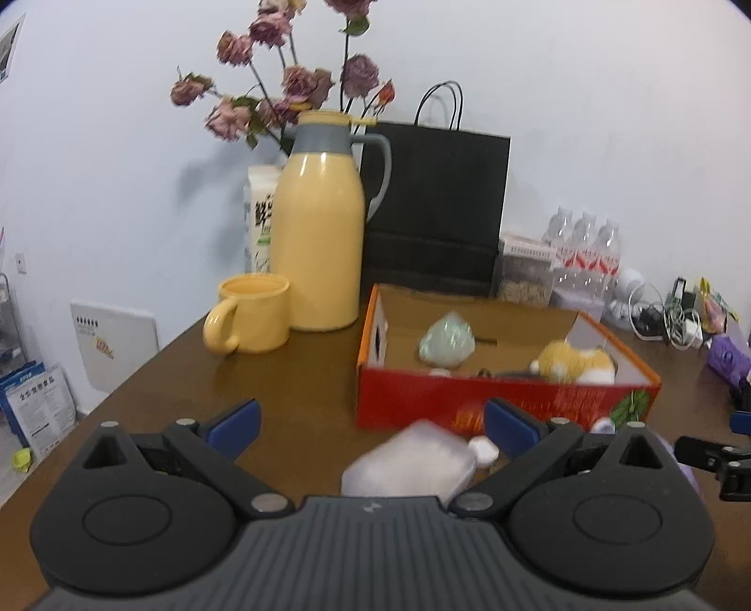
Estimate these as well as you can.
- Moving the yellow plush toy away from the photo's centre by pushing: which side is the pusher on, right or left?
- left
- If someone wrongly assumed the yellow plush toy and the whitish bottle at (413,466) were equally far from the camera, would they underestimate or overestimate how big the yellow plush toy is compared with the whitish bottle at (413,466)?
- underestimate
- Reading across the image the way English is read, which one comes earlier, the yellow thermos or the pale green ball?
- the yellow thermos
- Suppose the picture is drawn on a screen starting at its top row. Which shows up first, the whitish bottle at (413,466) or the yellow thermos?
- the yellow thermos
- Numbering the items starting from the image's right edge, which gets number 1, the whitish bottle at (413,466) or the yellow plush toy?
- the yellow plush toy
- If depth is the z coordinate along the optical axis, pointing away from the lens, is the depth of the whitish bottle at (413,466) lower than that of the yellow thermos?
- yes
